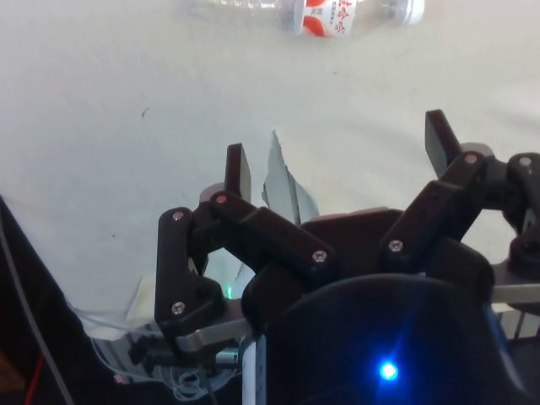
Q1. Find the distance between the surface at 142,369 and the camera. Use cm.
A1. About 96.6 cm

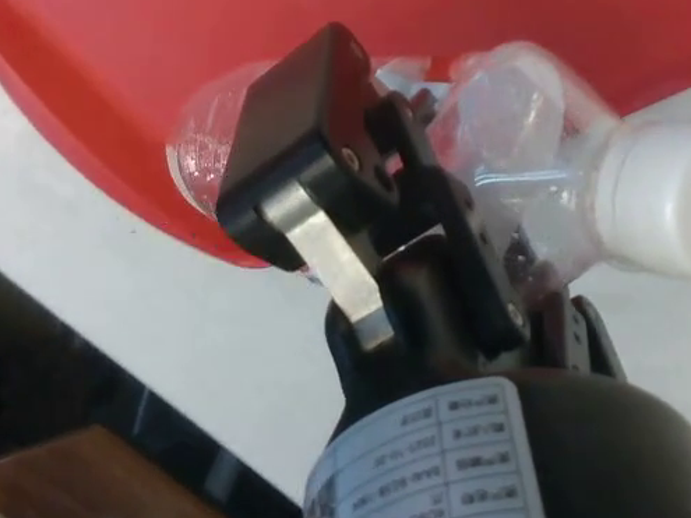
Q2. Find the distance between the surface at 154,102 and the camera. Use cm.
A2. About 50.2 cm

